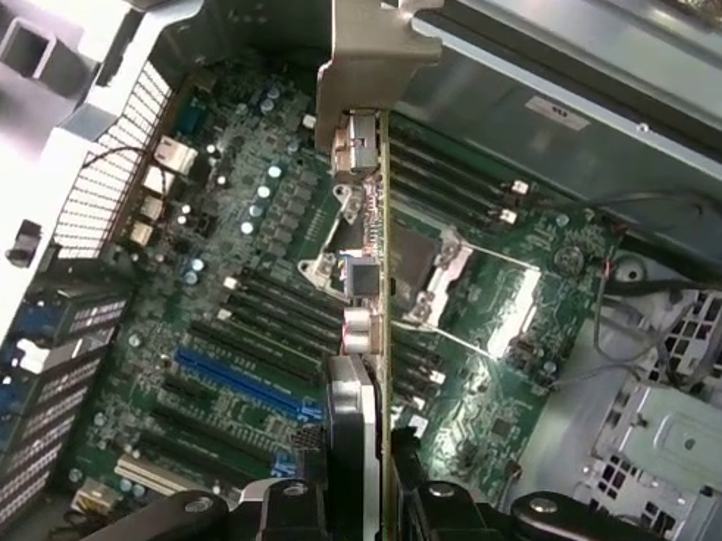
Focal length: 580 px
- Let me check the distance from pixel (x=434, y=213) to pixel (x=627, y=234). I need it in millimetres. No need to be exact. Spell it out.
- One hundred forty-two millimetres.
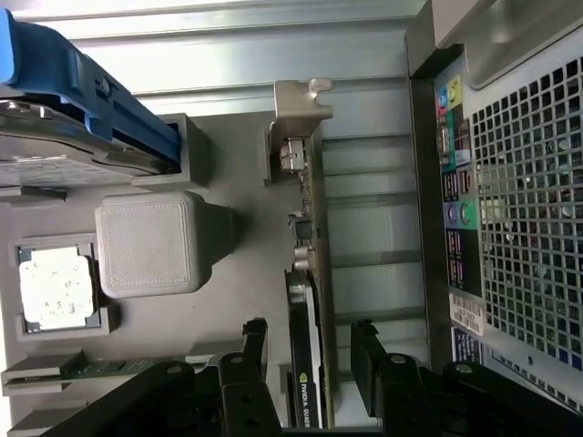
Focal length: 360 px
- Let me check the distance from pixel (x=289, y=231) to pixel (x=222, y=323). I need it in millimetres. No need to be exact. Spell it out.
- Seventy-six millimetres.
